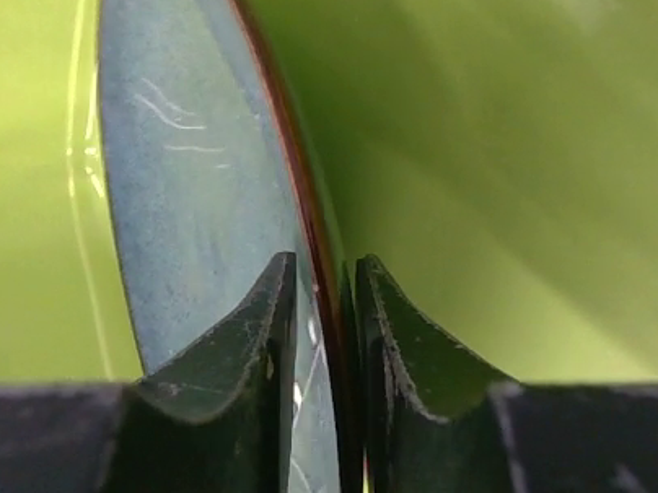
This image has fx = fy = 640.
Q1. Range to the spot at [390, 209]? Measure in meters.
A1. 0.177 meters, roughly.

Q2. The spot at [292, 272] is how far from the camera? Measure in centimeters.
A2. Depth: 13.4 centimeters.

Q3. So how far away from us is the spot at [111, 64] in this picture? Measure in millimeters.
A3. Maybe 232 millimeters.

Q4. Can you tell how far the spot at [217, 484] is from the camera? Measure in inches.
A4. The spot at [217, 484] sits about 2.1 inches away.

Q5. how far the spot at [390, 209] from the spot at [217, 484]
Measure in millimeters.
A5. Around 130 millimeters.

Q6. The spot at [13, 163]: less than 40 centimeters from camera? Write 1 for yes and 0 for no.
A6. 1

